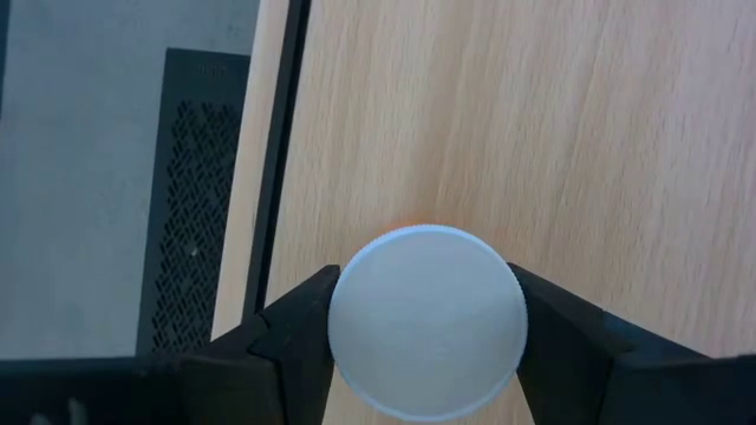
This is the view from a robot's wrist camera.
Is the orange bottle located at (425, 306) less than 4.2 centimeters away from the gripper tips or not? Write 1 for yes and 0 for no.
1
